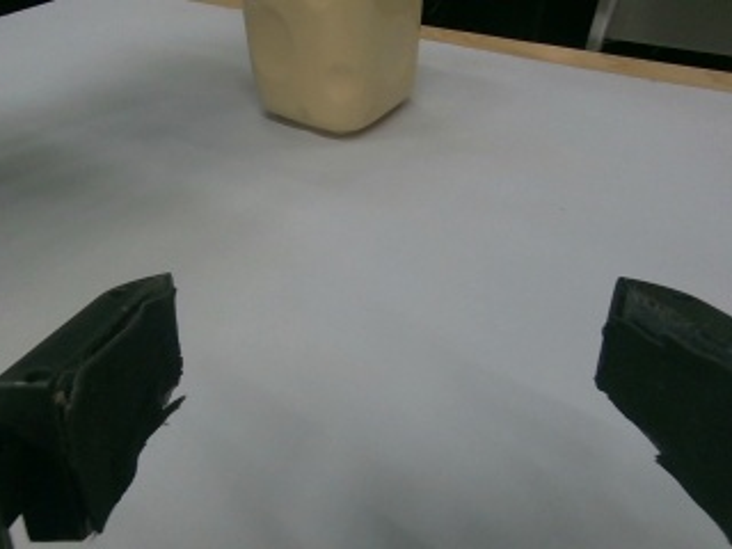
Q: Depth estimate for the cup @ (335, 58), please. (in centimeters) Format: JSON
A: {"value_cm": 25.6}
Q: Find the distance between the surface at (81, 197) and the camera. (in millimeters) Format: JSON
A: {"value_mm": 250}
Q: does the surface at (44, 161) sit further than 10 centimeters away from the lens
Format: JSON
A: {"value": true}
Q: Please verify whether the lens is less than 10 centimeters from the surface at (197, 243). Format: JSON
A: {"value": false}
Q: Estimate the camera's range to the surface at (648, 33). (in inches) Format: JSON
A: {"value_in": 57.2}
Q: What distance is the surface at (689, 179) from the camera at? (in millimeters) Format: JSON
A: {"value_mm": 258}
